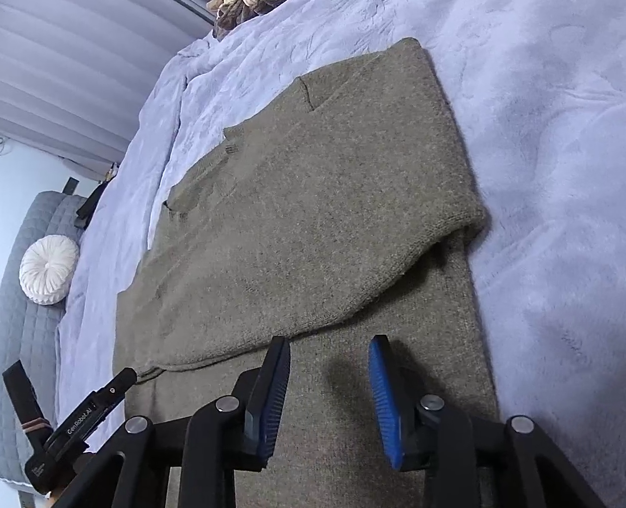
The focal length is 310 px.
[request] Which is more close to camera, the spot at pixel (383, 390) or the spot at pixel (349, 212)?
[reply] The spot at pixel (383, 390).
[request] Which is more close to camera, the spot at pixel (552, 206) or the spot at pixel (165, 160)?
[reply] The spot at pixel (552, 206).
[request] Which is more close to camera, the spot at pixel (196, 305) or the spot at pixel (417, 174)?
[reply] The spot at pixel (417, 174).
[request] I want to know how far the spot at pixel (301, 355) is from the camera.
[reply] ~14.5 cm.
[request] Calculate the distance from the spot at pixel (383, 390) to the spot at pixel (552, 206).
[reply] ~8.6 cm.
